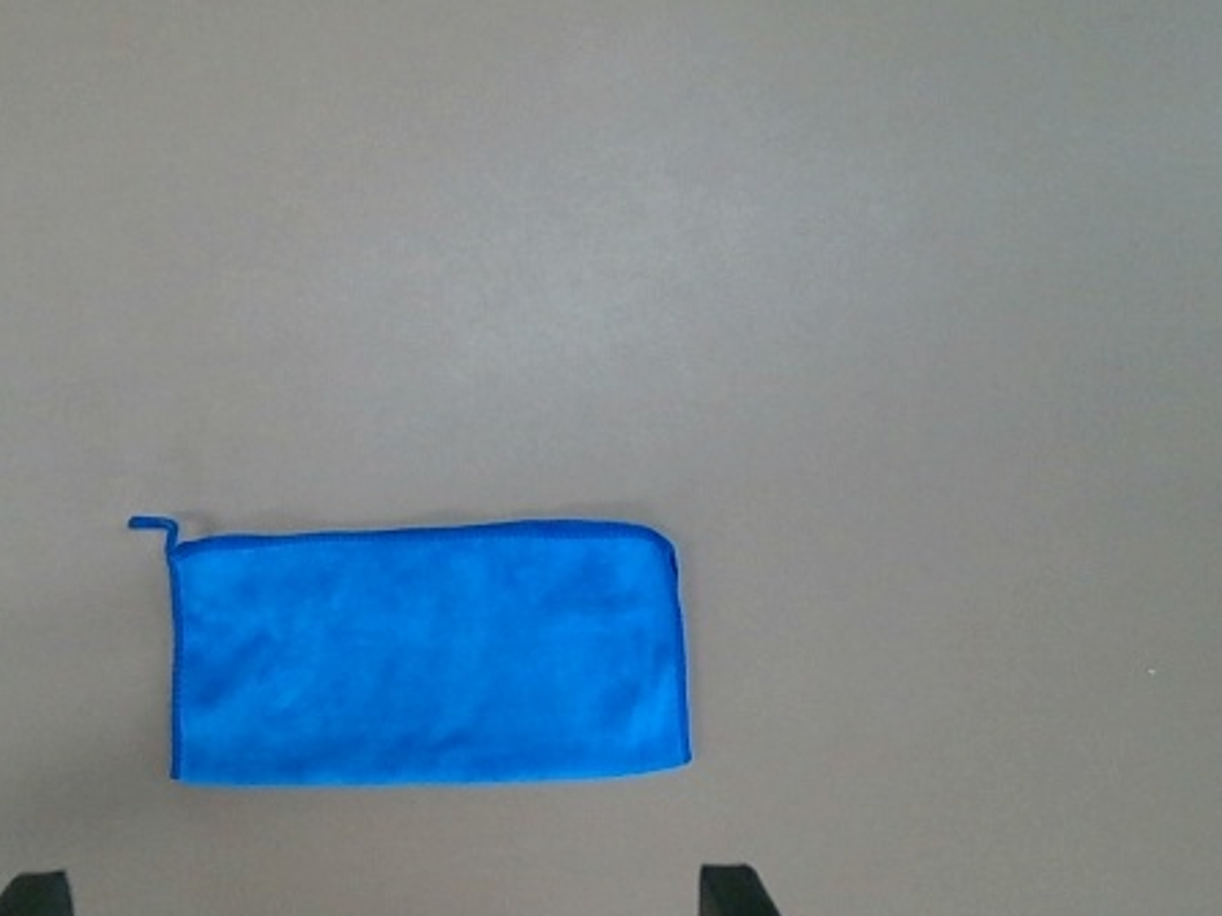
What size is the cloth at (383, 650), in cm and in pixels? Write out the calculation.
True span ≈ 29.4 cm
Edges: (176, 650), (684, 650)
Apparent span = 684 - 176 = 508 px
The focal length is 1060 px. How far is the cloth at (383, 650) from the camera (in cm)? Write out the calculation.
Distance from the camera = focal length × true span / apparent span = 1060 × 29.4 / 508 = 61.3 cm
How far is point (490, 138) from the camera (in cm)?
59.1
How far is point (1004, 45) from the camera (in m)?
0.588
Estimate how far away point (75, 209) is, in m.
0.592
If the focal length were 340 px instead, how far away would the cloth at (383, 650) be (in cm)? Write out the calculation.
Distance from the camera = focal length × true span / apparent span = 340 × 29.4 / 508 = 19.7 cm
